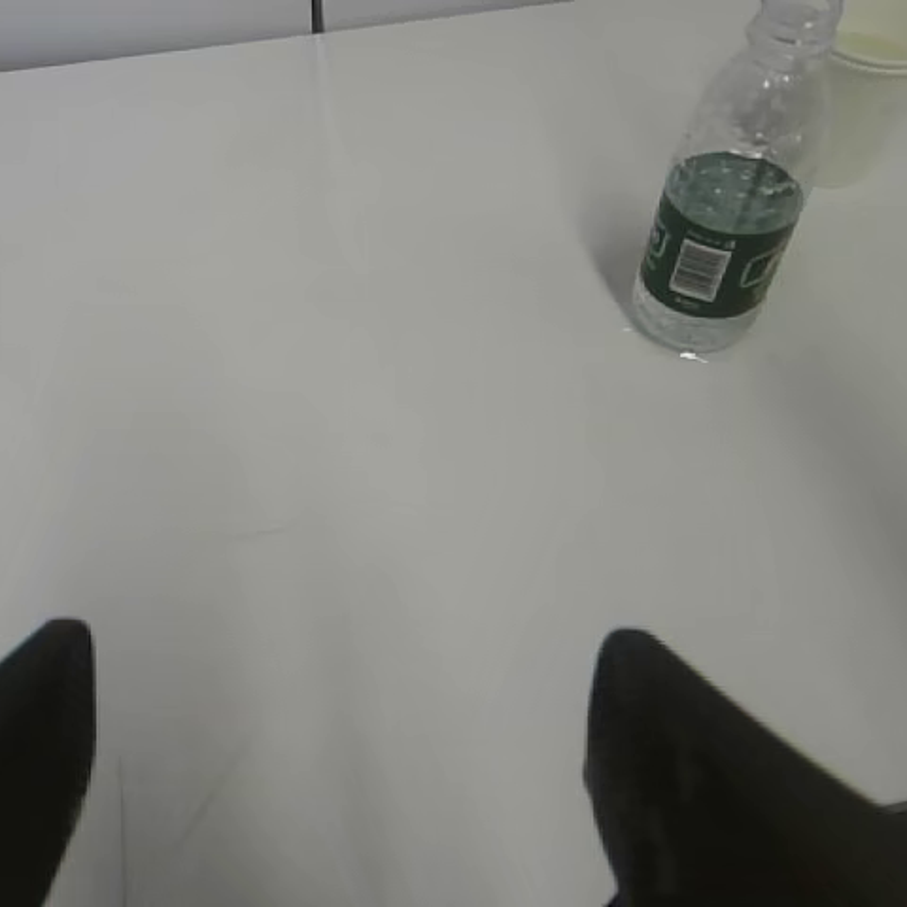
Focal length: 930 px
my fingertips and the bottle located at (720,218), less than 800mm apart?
yes

